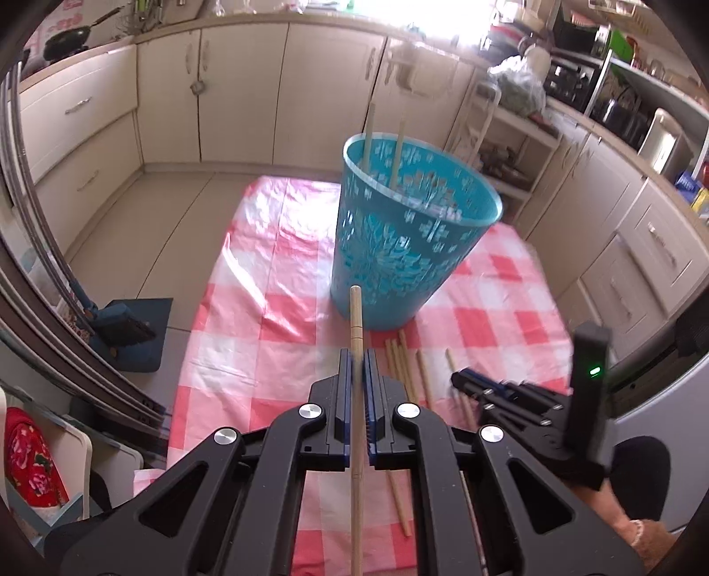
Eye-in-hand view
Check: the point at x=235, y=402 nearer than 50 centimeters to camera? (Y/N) Y
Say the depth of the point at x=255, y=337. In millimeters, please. 239 millimeters
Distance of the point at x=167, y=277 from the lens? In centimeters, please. 73.1 centimeters
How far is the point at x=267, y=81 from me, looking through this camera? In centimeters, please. 80.5 centimeters
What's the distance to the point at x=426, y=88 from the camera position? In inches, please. 29.6 inches
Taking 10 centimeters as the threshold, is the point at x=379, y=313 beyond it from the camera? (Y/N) Y
